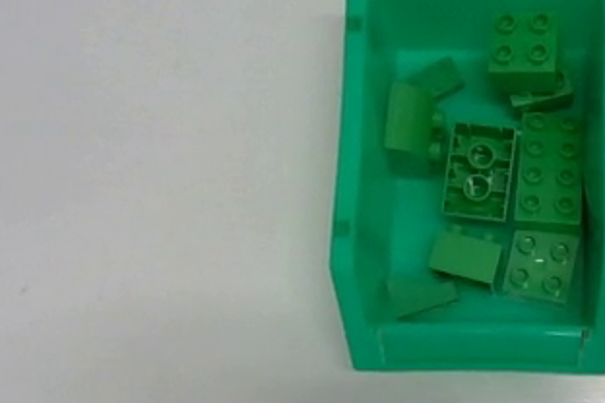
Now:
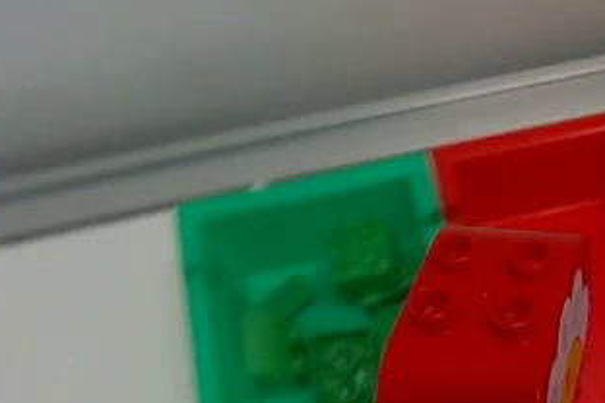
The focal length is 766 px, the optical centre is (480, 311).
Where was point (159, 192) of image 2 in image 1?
out of view
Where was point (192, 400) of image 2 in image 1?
[318, 162]
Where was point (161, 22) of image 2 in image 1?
out of view
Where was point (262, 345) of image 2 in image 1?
[406, 120]
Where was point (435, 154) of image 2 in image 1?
out of view
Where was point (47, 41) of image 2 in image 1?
out of view
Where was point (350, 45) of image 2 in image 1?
out of view
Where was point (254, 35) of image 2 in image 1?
out of view
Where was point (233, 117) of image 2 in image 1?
out of view
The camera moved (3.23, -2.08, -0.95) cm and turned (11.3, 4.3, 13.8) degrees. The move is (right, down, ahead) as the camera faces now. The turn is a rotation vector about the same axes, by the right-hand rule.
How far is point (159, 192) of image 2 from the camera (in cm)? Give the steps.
In image 1: out of view, so can't triangulate
Depth ≈ 45.5 cm
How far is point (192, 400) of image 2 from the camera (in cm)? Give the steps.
In image 1: (318, 162)
Lens distortion: small
Without the rotation = (318, 162) rotated by (-11.3, -4.3, -13.8) degrees = (247, 362)
Disparity in x = 247 - 192 = 55 px
Pixels from centre = 247 - 480 = -233 px
Depth = (focal length × move right - pixels from centre × move ahead) / disparity = (766 × 3.23 - (-233) × (-0.95)) / 55 = (2474.18 - 221.35) / 55 = 2252.83 / 55 = 41.0 cm
